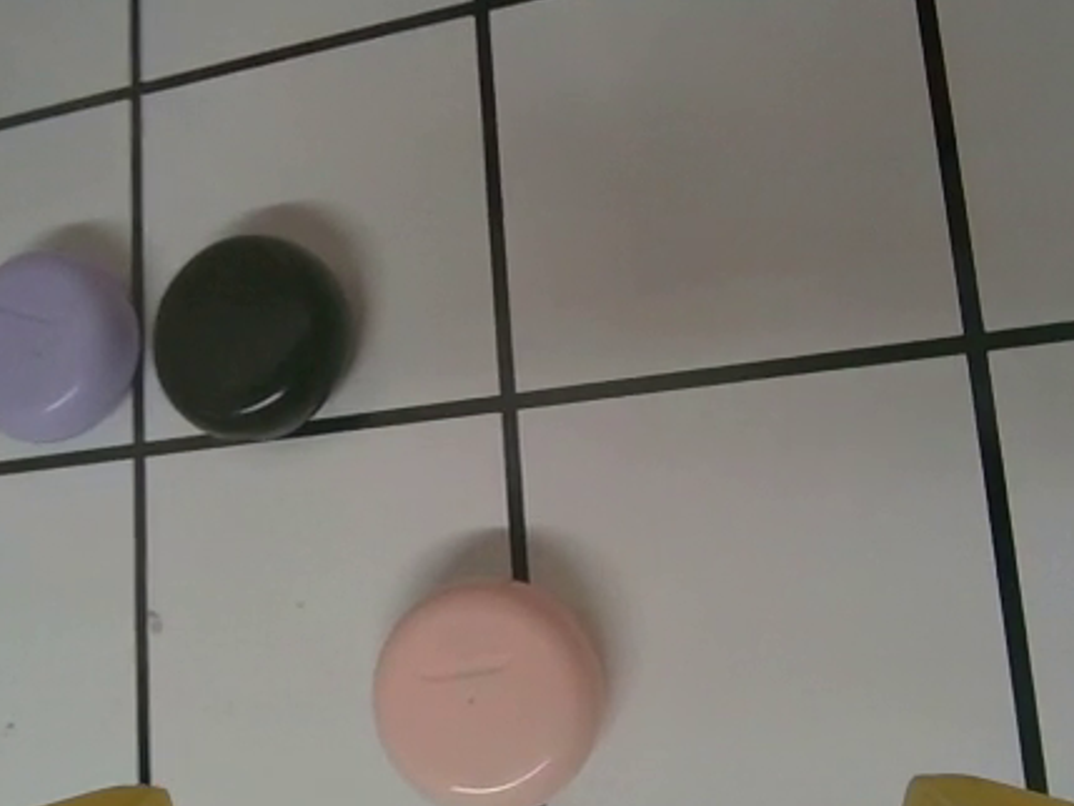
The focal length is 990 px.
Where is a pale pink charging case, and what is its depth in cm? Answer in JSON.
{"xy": [491, 677], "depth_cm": 20.0}
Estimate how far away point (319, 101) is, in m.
0.252
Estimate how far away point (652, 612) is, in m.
0.213
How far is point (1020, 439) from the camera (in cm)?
19.7
